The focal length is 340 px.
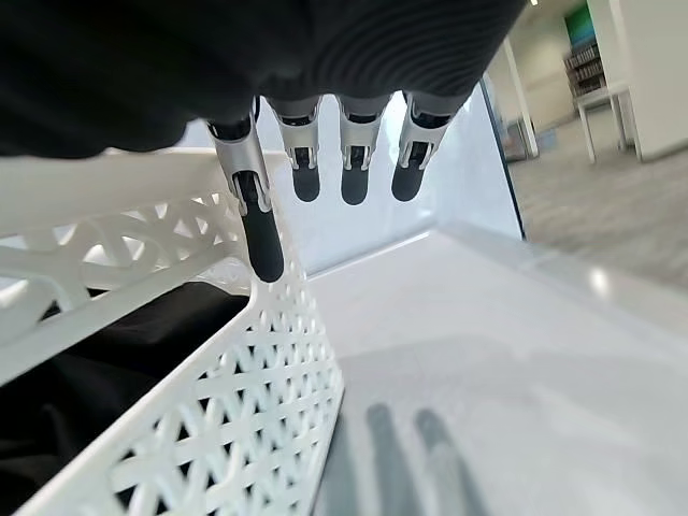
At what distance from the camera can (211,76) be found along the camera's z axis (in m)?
0.051

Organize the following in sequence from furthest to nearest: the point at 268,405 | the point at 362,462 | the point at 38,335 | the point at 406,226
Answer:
the point at 406,226
the point at 362,462
the point at 268,405
the point at 38,335

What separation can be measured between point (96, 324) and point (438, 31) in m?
0.101

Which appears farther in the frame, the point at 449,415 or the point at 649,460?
the point at 449,415

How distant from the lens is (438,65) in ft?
0.234

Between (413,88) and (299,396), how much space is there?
0.133m

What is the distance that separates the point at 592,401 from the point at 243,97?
18.0cm

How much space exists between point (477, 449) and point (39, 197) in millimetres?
179

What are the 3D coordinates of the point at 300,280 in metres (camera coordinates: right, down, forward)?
(-0.018, 0.004, 0.217)

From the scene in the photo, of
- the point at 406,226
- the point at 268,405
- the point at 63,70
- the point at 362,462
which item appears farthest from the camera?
the point at 406,226

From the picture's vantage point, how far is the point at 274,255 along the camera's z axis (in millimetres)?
113

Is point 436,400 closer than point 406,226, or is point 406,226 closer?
point 436,400

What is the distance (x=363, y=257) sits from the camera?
54.3cm

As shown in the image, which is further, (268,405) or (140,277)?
(268,405)

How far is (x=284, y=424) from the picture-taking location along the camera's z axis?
14.0cm

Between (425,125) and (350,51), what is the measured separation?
60 millimetres

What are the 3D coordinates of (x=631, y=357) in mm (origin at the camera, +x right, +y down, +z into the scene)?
(144, 40, 162)

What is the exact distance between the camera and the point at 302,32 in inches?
2.11

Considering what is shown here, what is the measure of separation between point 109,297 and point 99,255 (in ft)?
0.046

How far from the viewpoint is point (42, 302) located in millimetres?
84

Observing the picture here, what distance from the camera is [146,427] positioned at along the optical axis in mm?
82

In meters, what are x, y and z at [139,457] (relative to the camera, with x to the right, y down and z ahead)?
(-0.043, 0.042, 0.078)

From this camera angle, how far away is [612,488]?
11.3 cm
